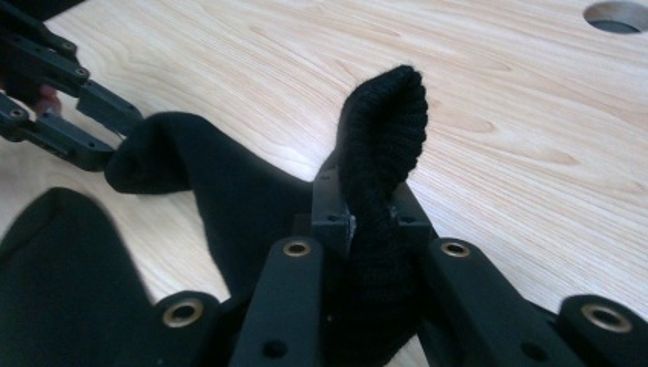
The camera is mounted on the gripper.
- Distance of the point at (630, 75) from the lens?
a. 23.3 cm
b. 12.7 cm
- a
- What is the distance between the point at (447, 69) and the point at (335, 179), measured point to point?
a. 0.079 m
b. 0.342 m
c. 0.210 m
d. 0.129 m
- c
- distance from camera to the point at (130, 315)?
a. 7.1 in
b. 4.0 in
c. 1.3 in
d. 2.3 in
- a
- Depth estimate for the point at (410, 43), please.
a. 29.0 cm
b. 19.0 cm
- a
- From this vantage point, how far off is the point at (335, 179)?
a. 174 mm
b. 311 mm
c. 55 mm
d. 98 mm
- d
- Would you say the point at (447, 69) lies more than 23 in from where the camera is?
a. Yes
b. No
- b
